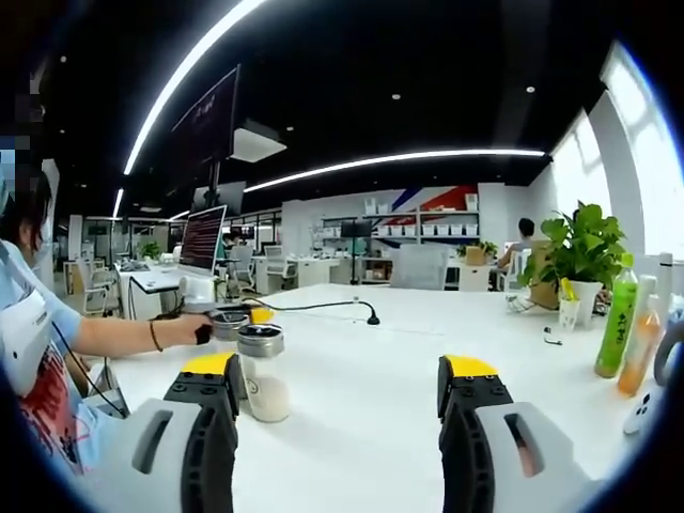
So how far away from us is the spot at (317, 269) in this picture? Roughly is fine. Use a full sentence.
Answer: The spot at (317, 269) sits 369 centimeters from the camera.
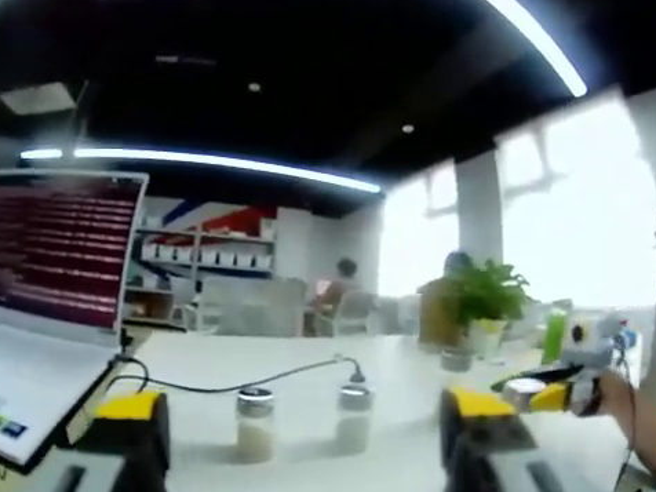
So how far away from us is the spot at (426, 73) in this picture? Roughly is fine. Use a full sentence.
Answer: The spot at (426, 73) sits 205 centimeters from the camera.
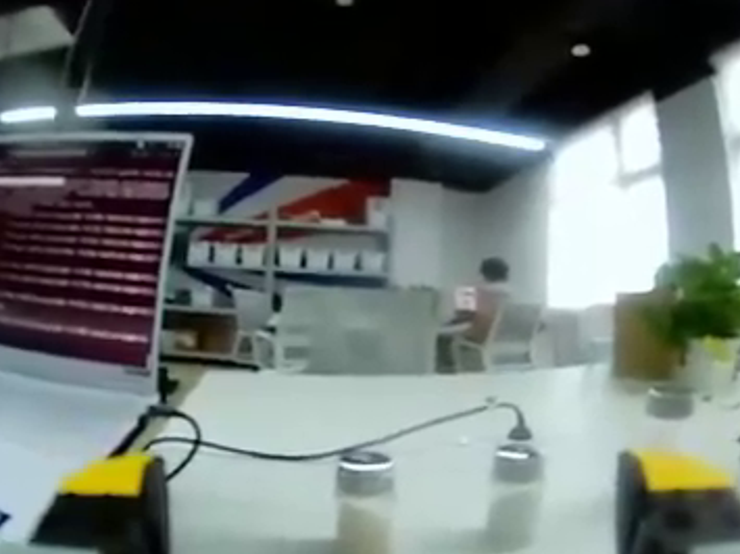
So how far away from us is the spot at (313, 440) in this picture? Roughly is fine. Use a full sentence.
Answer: The spot at (313, 440) sits 62 centimeters from the camera.
